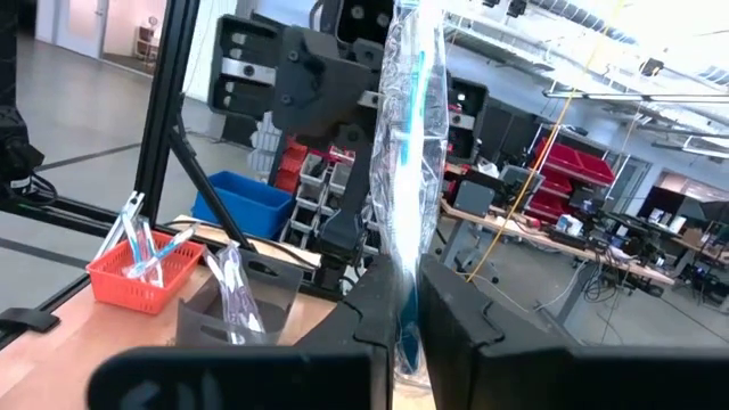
The picture puts the point at [474, 270] at a depth of 11ft.
As the crow flies, the point at [474, 270] to the blue toothbrush near [414, 131] is 12ft.
Comparing how far the point at [616, 109] and the blue toothbrush near [414, 131] are from the camera, the nearer is the blue toothbrush near [414, 131].
In this photo, of the point at [107, 369] and the point at [273, 158], the more distant one is the point at [273, 158].
When the point at [575, 113] and the point at [316, 63] are compared by camera distance, the farther is the point at [575, 113].
